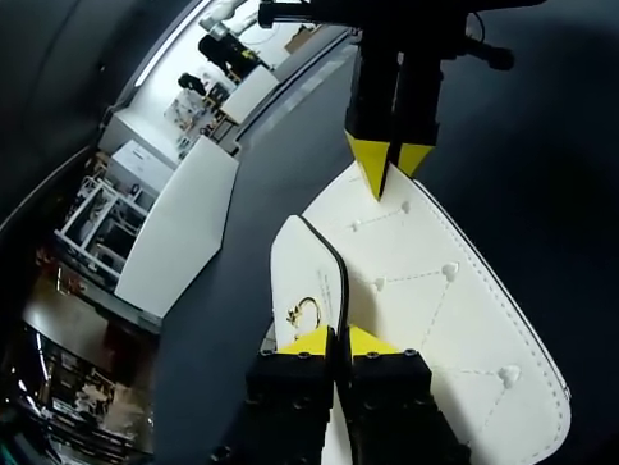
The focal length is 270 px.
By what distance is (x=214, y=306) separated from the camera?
0.392m

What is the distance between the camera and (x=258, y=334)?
27.2 centimetres

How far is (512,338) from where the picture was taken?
66 millimetres

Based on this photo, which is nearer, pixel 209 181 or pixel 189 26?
pixel 209 181

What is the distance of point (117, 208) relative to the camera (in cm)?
329.7

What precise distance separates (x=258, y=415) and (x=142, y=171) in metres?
5.167

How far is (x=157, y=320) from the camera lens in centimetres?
291.3

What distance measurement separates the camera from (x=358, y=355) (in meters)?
0.086

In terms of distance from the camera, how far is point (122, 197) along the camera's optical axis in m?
3.391

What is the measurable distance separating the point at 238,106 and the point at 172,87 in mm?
4602

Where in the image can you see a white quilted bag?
(440,300)

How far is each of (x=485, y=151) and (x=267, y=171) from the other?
42.8cm

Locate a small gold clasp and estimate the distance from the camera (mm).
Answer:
(305, 310), 150 mm

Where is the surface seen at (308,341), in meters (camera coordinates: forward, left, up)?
(0.105, 0.001, -0.044)

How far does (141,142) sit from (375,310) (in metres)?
5.879

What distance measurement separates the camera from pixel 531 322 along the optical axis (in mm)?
101

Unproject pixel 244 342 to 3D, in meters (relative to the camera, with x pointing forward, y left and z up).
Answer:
(0.283, 0.075, -0.123)

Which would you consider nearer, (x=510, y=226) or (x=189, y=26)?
(x=510, y=226)

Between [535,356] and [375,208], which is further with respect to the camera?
[375,208]
